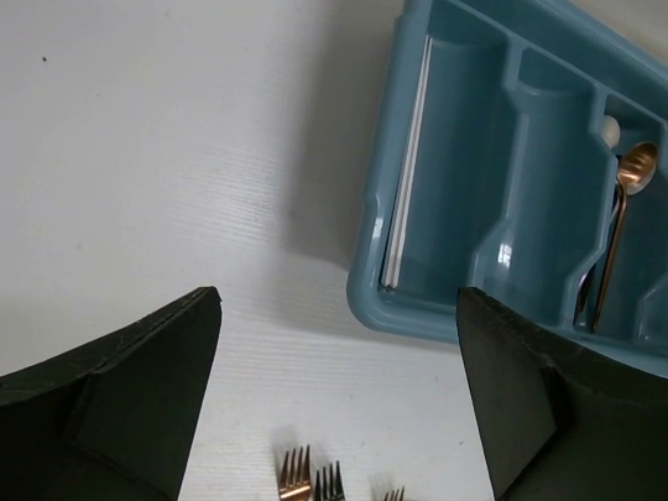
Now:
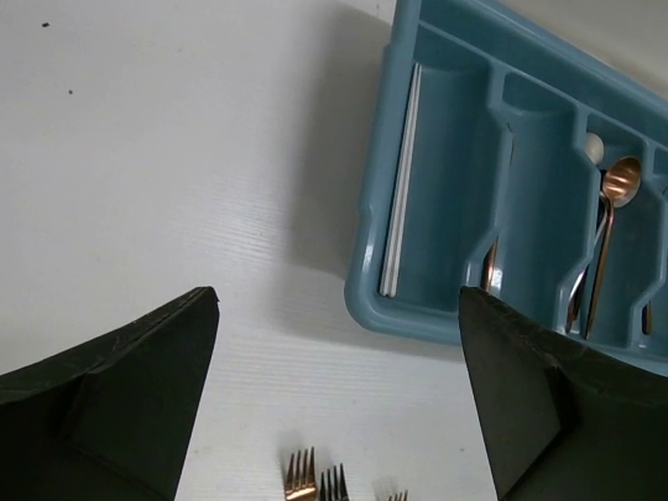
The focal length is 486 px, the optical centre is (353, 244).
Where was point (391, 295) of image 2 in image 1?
[393, 285]
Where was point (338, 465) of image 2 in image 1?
[334, 463]
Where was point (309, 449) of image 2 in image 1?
[305, 447]
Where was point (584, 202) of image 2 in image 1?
[599, 190]
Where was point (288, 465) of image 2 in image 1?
[283, 463]
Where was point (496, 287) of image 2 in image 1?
[503, 279]
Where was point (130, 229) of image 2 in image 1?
[114, 214]
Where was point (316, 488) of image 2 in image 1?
[310, 485]
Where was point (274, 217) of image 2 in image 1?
[270, 201]
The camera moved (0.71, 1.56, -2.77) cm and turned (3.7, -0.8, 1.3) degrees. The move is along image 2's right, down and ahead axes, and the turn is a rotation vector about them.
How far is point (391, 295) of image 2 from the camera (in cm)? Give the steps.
In image 1: (393, 285)
Lens distortion: small
Without the rotation = (393, 285) rotated by (-3.7, 0.8, -1.3) degrees = (401, 316)
Shift in y = 316 − 295 = 21 px
Pixels from centre = 316 − 244 = 72 px
Depth = (focal length × move down − pixels from centre × move ahead) / shift = (486 × 1.56 − 72 × (-2.77)) / 21 = (758.16 − (-199.44)) / 21 = 957.6 / 21 = 45.6 cm
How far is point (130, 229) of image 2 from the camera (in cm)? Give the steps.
In image 1: (114, 214)
Lens distortion: small
Without the rotation = (114, 214) rotated by (-3.7, 0.8, -1.3) degrees = (122, 251)
Shift in y = 251 − 229 = 22 px
Pixels from centre = 251 − 244 = 7 px
Depth = (focal length × move down − pixels from centre × move ahead) / shift = (486 × 1.56 − 7 × (-2.77)) / 22 = (758.16 − (-19.39)) / 22 = 777.55 / 22 = 35.3 cm
